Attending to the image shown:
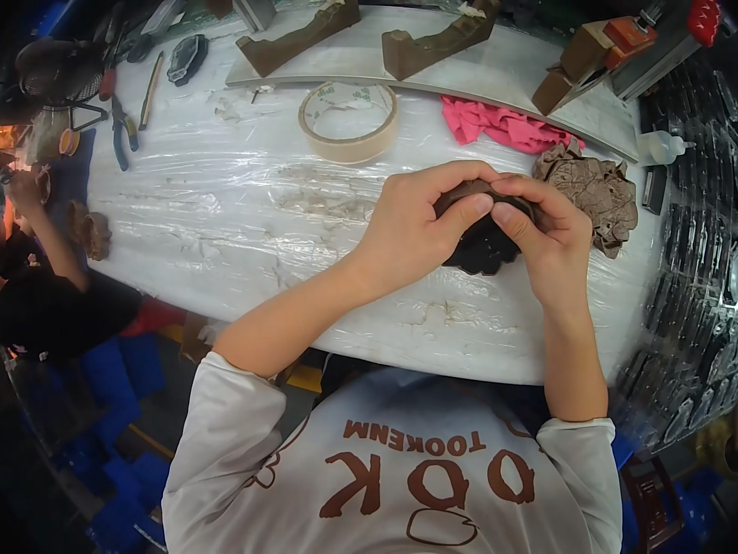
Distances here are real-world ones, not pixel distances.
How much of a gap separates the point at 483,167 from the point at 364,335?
0.671ft

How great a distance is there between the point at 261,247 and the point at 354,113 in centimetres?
16.9

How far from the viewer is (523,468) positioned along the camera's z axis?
216mm

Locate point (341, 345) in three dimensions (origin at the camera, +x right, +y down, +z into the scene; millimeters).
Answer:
(-31, 76, 307)

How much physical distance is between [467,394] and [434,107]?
0.347 meters

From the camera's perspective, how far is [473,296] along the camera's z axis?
0.272 metres

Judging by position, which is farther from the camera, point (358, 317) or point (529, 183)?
point (358, 317)

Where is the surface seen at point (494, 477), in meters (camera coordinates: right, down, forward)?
(0.119, 0.194, 0.202)

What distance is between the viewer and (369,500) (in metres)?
0.190

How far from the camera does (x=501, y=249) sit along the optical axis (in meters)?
0.220

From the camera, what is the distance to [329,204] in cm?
27.1

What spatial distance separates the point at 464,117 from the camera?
0.218 meters

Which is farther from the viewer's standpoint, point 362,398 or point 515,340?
point 362,398

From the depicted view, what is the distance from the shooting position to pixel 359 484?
0.669 feet

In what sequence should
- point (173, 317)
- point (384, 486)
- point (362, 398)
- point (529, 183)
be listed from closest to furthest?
point (529, 183)
point (384, 486)
point (362, 398)
point (173, 317)

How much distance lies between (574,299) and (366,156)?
0.675 ft

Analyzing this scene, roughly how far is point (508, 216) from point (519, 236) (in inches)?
0.67

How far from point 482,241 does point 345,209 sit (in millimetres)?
130

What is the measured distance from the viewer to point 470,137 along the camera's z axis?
0.223 m

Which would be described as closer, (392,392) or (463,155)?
(463,155)

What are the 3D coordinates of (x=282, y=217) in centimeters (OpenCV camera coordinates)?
(-9.0, -6.0, 27.8)

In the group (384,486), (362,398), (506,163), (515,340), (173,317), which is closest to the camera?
(384,486)

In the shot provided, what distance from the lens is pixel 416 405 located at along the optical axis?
33.0cm
